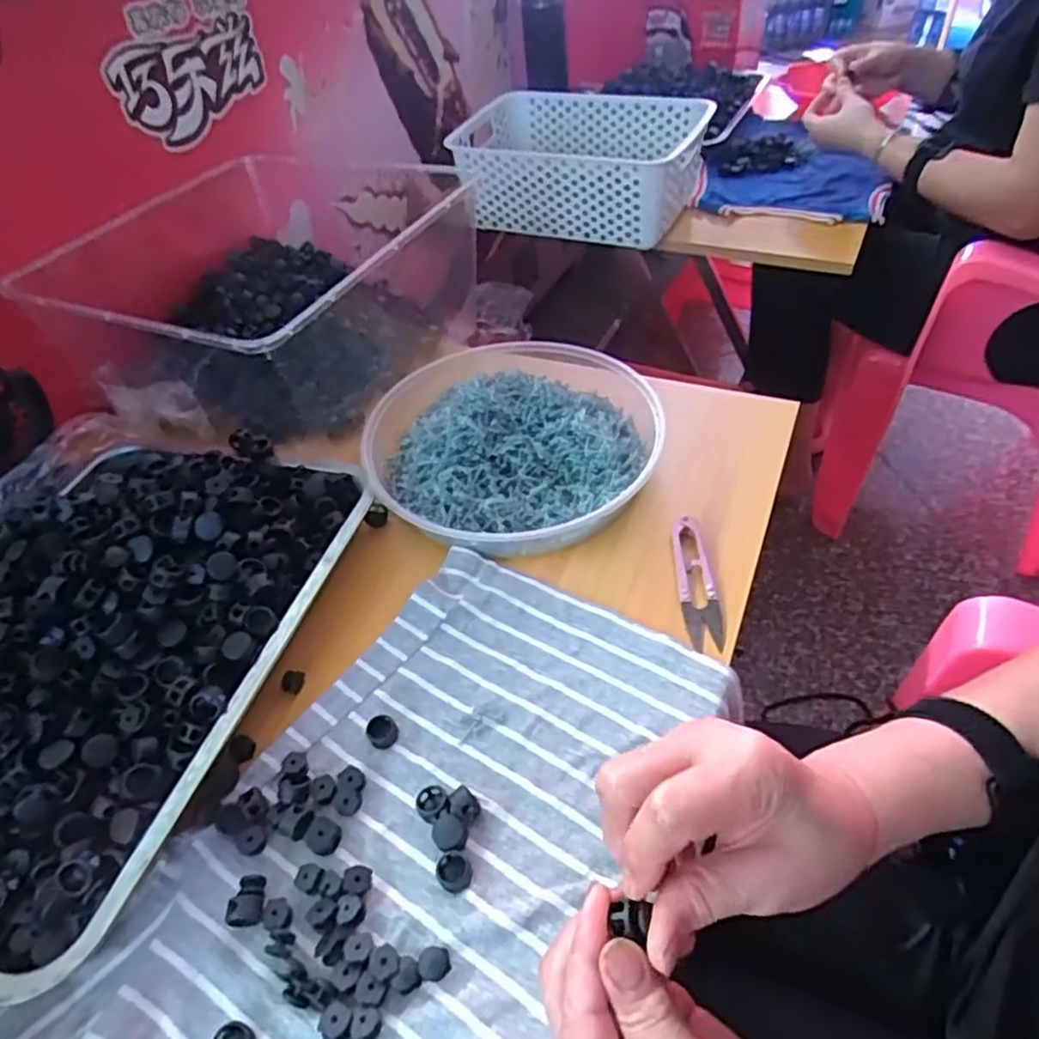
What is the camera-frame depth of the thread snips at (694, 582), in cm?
44.8
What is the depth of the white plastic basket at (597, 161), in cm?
91.2
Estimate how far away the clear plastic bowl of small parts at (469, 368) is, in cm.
52.5
